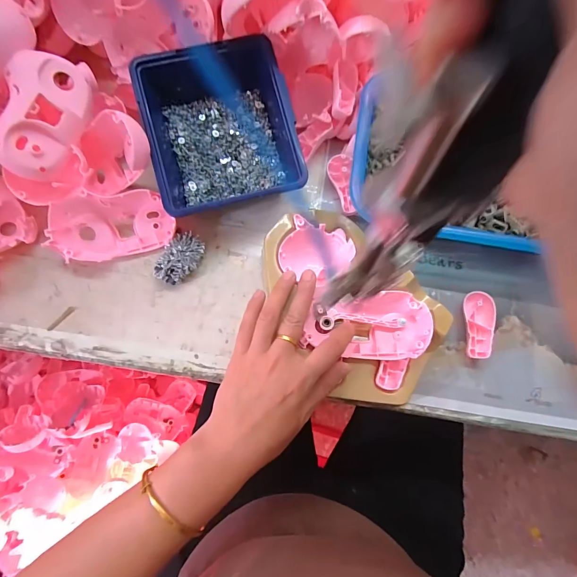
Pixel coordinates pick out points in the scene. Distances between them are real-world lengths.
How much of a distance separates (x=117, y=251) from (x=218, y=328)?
0.13 m

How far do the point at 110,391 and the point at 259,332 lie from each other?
0.53m

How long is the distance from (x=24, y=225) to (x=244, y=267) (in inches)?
9.06

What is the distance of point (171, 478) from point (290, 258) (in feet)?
0.68

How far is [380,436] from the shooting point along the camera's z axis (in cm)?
42.7

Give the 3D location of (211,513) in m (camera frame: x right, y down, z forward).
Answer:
(-0.056, 0.162, 0.243)

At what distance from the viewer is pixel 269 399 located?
256mm

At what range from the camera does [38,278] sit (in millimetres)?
352

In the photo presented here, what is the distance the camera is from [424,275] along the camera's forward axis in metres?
0.38

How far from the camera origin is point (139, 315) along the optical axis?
13.69 inches

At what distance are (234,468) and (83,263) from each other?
0.859 ft

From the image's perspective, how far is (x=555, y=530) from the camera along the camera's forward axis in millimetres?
948

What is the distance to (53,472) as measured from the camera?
56.3 cm

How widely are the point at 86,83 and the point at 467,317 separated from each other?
1.448 ft

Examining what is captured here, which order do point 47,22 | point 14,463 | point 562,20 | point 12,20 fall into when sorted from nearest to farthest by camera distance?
point 562,20 → point 12,20 → point 47,22 → point 14,463

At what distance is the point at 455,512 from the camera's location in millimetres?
438

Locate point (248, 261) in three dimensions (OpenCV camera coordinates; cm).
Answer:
(-4.4, -2.9, 36.6)

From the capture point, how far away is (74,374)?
0.67 metres

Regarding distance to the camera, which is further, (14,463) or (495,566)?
(495,566)

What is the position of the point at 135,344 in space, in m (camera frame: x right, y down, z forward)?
(-0.154, 0.056, 0.340)

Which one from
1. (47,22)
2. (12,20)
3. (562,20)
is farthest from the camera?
(47,22)

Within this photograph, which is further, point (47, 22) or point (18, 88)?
point (47, 22)

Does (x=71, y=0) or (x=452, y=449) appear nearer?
(x=71, y=0)
